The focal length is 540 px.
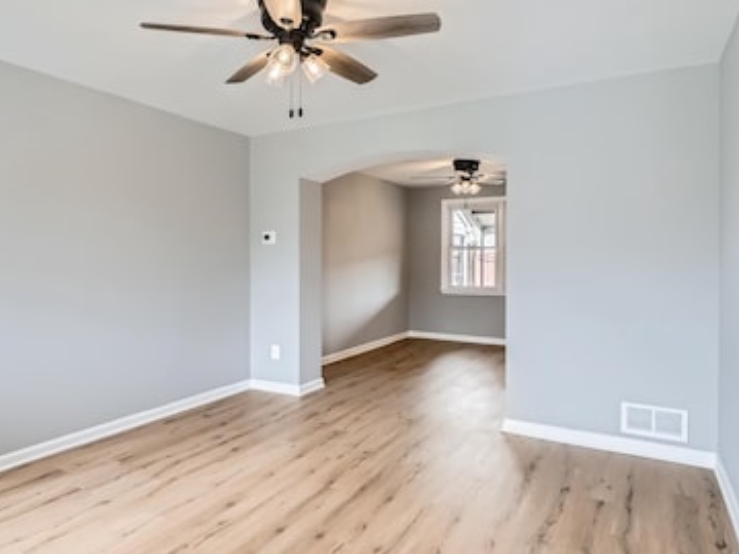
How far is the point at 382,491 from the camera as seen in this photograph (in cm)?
315

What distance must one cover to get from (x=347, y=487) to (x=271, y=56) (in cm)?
238

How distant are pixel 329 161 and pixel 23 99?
250cm

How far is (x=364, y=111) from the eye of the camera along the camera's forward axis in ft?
14.8

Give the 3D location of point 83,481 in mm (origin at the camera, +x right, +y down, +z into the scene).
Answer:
(-1693, 1197, 3032)

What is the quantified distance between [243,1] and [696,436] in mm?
3685

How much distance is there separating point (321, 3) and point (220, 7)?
1.65 feet

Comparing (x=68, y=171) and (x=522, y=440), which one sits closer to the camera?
(x=68, y=171)

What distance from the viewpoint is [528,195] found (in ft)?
13.6

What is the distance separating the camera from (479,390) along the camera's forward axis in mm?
5548

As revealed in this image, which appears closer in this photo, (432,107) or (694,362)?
(694,362)

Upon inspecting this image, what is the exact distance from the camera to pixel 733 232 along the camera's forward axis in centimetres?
305

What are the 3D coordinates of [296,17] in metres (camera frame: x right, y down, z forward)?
(-0.31, -1.08, 2.19)

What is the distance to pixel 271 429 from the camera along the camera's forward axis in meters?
4.12

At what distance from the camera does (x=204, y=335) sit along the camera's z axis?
4.69 m

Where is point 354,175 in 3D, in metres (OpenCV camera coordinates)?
(-0.26, -1.36, 7.21)

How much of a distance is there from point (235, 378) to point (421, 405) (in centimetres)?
174

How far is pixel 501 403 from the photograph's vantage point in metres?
5.11

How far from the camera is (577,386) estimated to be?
404cm

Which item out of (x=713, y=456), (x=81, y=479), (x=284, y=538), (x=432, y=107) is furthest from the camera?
(x=432, y=107)

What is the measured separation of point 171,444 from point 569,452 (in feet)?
8.88

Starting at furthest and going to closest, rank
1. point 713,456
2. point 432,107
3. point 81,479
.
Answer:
point 432,107
point 713,456
point 81,479

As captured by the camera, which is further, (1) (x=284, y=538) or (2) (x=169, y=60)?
(2) (x=169, y=60)
